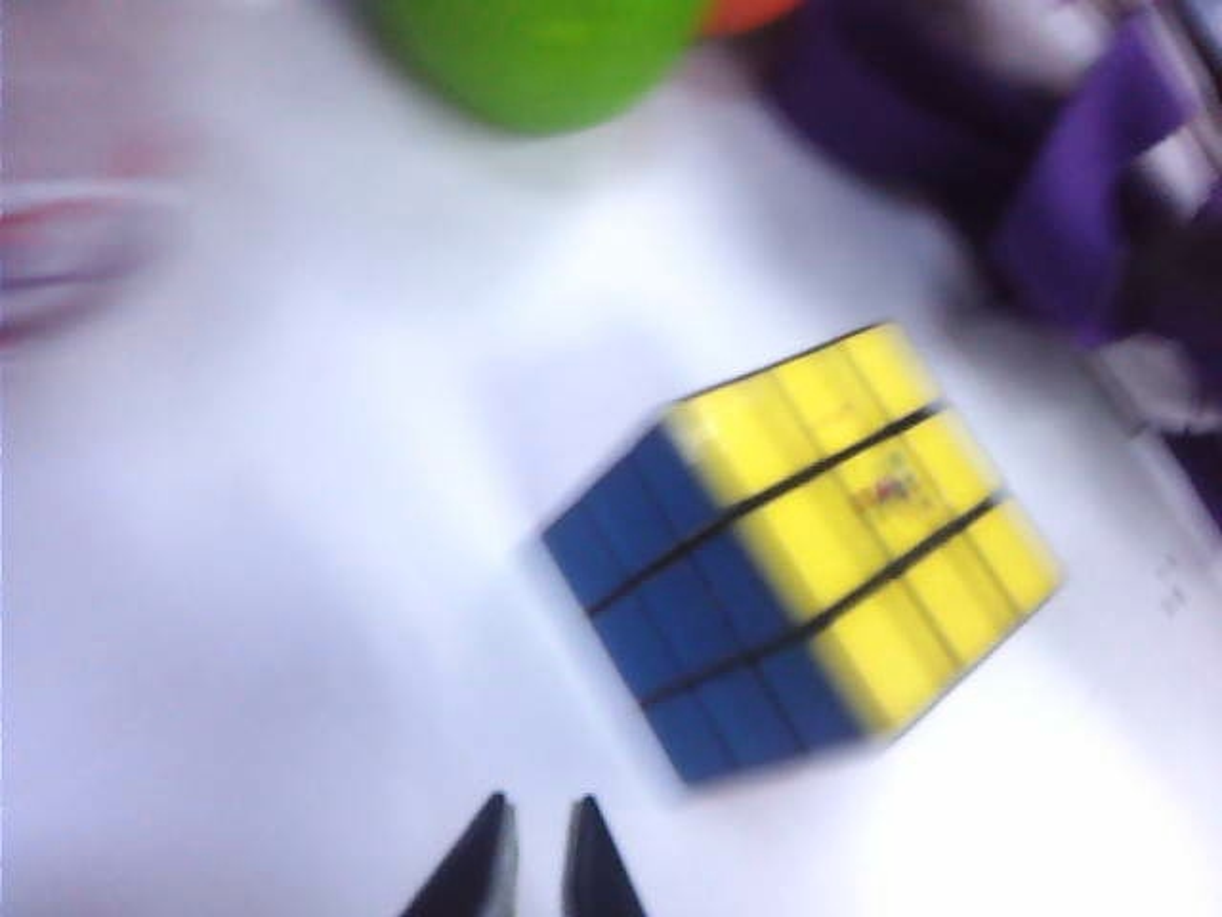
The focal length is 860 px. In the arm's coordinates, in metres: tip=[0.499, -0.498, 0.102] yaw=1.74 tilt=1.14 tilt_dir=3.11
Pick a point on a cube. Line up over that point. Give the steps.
Cube: pixel (802, 556)
Going straight down, the gripper lands at: (426, 874)
Offset right in the picture ~ 0.035 m
Offset up in the picture ~ 0.037 m
Picture right, in the arm's axes = (cos(yaw), sin(yaw)) = (cos(1.74), sin(1.74)) = (-0.168, 0.986)
Picture up, in the arm's axes = (-sin(yaw), cos(yaw)) = (-0.986, -0.168)
Move = offset right * picture right + offset up * picture up = 0.035 * (-0.168, 0.986) + 0.037 * (-0.986, -0.168) = (-0.042, 0.028) m
New position = tip + move = (0.499, -0.498) + (-0.042, 0.028) = (0.457, -0.470) m
Length of the move = sqrt((-0.042)**2 + 0.028**2) = 0.050 m
Lined up to begin with (within 0.02 m)? 0.050 >= 0.02, so no
